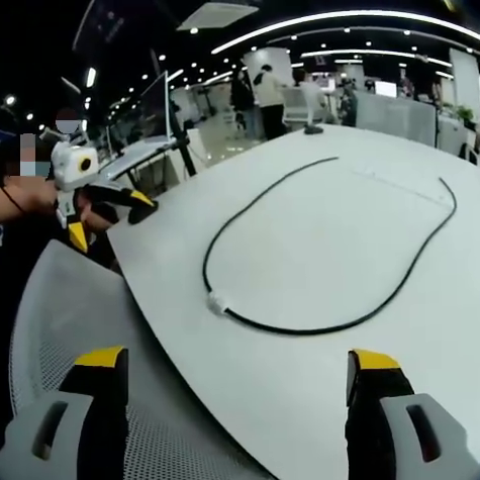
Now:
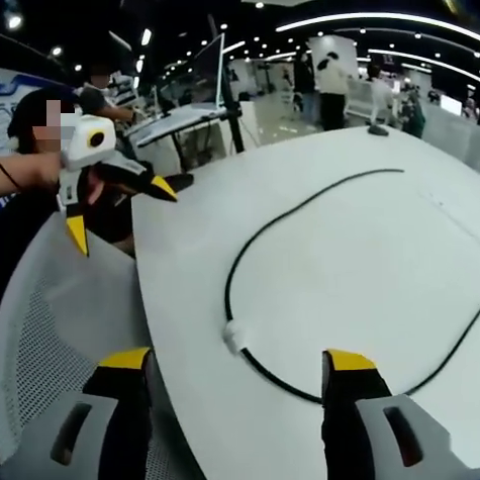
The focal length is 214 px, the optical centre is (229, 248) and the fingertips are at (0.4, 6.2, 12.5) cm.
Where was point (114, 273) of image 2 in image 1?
[108, 286]
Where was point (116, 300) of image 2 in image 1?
[113, 310]
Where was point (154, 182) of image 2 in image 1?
[133, 195]
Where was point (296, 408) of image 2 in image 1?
[284, 344]
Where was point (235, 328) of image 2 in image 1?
[217, 296]
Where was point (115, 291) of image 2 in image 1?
[111, 304]
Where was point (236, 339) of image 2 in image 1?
[219, 303]
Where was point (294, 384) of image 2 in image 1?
[277, 326]
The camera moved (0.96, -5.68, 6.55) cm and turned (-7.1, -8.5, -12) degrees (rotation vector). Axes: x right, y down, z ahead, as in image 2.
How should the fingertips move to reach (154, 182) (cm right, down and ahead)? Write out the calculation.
Match in image 1: (133, 195)
Lens distortion: too large to triangulate
Depth by eye ~ 30.2 cm
Right of the camera ~ -11.5 cm
Down from the camera ~ -10.1 cm
Offset = (right, down, depth) - fingertips = (-11.5, -10.1, 30.2) - (0.4, 6.2, 12.5) = (-11.9, -16.3, 17.7) cm
Between the fingers? no
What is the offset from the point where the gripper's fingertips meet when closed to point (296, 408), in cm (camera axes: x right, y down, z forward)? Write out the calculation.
Match in image 1: (284, 344)
Lens distortion: too large to triangulate
Depth by eye ~ 15.1 cm
Right of the camera ~ 6.2 cm
Down from the camera ~ 14.9 cm
Offset = (right, down, depth) - fingertips = (6.2, 14.9, 15.1) - (0.4, 6.2, 12.5) = (5.8, 8.7, 2.6) cm
Between the fingers? no
